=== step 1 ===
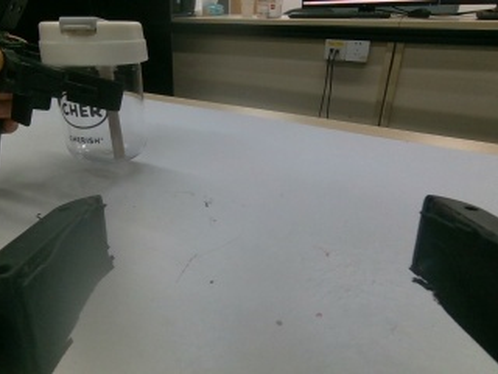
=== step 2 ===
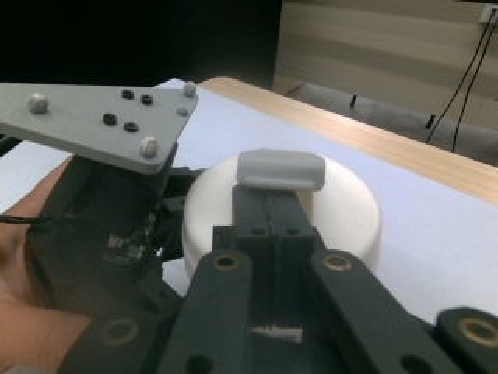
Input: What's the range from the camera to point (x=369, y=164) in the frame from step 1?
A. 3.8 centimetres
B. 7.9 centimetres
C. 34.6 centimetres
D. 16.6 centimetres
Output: C
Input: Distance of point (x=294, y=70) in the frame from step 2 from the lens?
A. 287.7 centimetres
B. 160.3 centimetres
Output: B
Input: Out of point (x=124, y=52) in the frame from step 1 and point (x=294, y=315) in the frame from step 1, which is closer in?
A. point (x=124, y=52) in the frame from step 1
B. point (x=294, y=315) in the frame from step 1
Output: B
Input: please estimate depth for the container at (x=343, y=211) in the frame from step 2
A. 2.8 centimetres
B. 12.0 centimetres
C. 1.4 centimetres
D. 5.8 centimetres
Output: B
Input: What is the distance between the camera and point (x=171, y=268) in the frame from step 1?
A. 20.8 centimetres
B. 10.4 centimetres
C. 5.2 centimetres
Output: A
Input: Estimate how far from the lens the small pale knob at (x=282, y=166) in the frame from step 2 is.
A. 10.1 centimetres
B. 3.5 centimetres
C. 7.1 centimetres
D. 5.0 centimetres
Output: A
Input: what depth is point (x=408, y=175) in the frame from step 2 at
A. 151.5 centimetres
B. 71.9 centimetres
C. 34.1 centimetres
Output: C
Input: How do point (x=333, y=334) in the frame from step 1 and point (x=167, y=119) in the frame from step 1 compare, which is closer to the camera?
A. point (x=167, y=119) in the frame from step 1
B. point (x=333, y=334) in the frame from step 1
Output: B
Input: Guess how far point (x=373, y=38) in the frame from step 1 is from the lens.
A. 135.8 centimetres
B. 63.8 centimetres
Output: A
